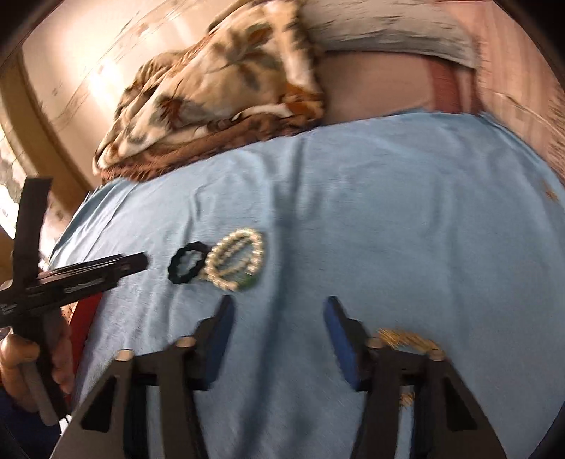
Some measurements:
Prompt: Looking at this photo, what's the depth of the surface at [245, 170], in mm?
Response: approx. 329 millimeters

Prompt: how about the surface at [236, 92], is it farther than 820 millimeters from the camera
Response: no

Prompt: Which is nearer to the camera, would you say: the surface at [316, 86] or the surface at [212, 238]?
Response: the surface at [212, 238]

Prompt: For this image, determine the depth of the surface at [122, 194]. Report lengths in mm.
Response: approx. 495 millimeters

